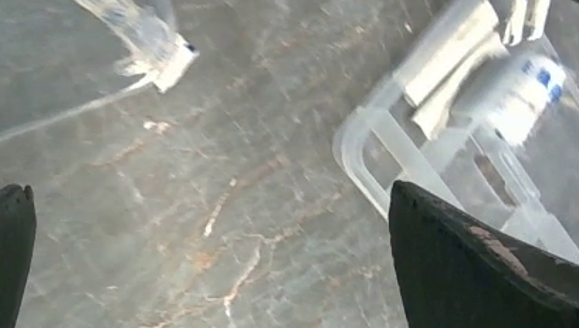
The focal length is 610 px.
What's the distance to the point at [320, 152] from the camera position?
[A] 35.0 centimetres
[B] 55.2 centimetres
[A]

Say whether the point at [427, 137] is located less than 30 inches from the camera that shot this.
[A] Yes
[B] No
[A]

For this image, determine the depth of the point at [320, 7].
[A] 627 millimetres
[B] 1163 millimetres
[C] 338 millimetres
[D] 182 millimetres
[C]

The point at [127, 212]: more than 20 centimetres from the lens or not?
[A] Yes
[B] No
[A]

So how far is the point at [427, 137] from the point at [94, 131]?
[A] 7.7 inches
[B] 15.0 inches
[A]

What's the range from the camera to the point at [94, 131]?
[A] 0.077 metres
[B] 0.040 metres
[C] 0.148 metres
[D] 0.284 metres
[D]

